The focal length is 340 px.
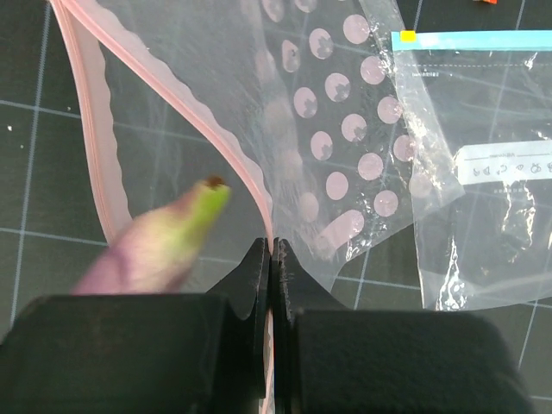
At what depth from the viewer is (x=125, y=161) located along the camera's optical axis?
29.8cm

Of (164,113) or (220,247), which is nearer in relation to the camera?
(164,113)

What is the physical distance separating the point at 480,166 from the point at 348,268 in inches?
6.76

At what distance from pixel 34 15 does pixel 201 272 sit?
0.845 feet

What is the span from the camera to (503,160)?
34.4cm

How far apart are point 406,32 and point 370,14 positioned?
3.9cm

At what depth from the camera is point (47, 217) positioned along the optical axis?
0.968 ft

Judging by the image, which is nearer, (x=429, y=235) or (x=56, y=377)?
(x=56, y=377)

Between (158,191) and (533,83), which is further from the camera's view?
(533,83)

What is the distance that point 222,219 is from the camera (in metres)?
0.32

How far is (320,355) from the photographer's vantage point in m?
0.03

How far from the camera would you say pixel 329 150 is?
1.054 ft

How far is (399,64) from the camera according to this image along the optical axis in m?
0.32

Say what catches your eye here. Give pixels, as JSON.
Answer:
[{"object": "pink zipper", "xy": [211, 134]}]

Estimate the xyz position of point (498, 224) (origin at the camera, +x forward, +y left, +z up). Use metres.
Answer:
(0.353, -0.234, -0.019)

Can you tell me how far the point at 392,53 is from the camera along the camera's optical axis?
1.040 feet

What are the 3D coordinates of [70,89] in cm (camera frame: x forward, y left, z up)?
(28.5, 17.6, 10.0)

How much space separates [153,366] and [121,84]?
311 mm
